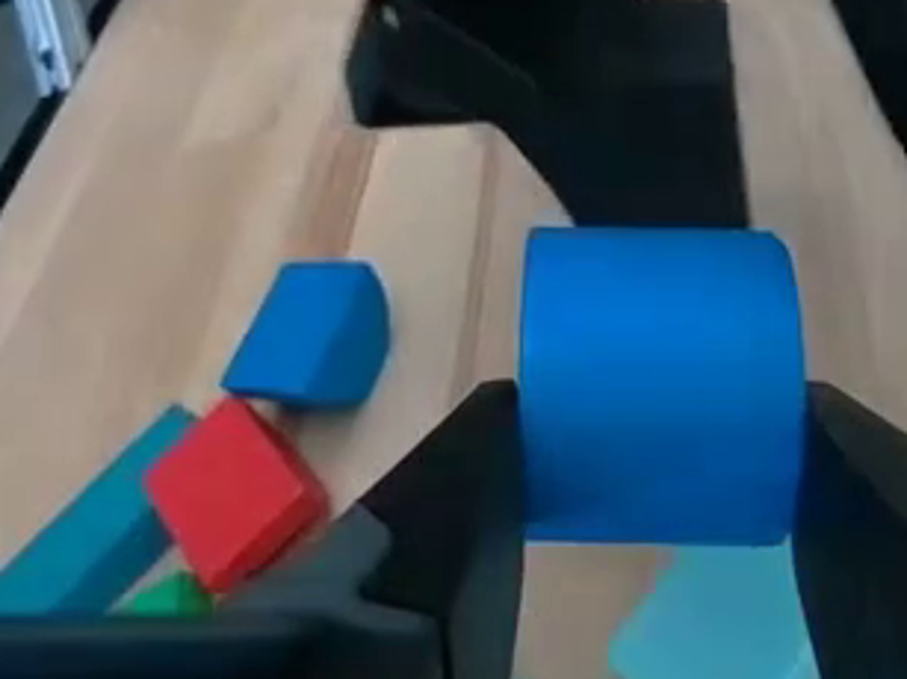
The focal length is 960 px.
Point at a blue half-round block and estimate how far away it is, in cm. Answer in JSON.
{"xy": [663, 326], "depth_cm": 10.6}
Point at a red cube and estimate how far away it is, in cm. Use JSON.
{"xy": [237, 491], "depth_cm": 21.5}
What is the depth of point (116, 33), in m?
0.443
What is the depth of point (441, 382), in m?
0.238
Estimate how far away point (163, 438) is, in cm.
24.4
